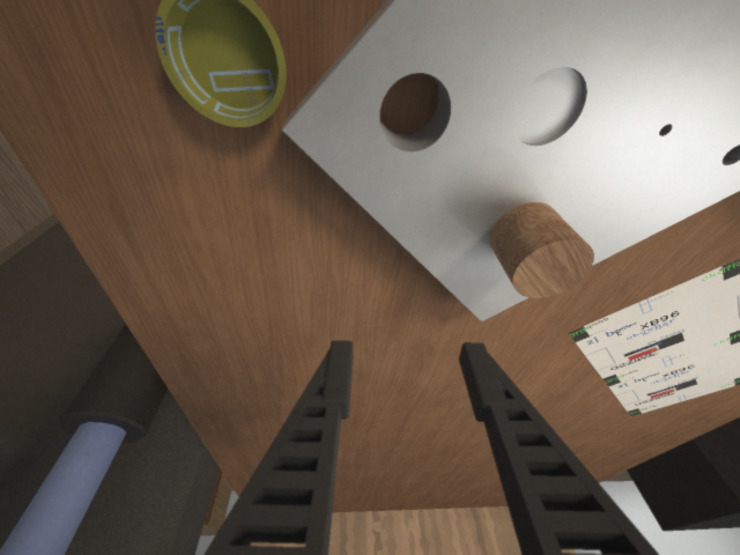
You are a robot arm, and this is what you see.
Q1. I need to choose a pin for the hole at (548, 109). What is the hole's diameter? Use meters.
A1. 0.033

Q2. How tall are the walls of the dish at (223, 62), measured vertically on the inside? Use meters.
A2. 0.011

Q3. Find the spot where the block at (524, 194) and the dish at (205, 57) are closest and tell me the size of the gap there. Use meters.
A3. 0.007

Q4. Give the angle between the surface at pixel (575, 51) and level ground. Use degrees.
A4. 0

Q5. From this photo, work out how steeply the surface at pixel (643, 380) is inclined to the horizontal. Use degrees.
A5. 0

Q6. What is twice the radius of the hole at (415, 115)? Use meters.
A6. 0.034

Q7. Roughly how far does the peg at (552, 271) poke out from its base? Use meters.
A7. 0.038

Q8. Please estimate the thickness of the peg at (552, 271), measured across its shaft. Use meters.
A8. 0.041

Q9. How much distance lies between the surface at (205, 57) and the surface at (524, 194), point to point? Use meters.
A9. 0.177

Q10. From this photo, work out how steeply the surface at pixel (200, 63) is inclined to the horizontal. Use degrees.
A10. 0

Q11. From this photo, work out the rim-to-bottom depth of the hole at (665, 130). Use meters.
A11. 0.004

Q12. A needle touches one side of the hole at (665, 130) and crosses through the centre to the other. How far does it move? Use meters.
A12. 0.006

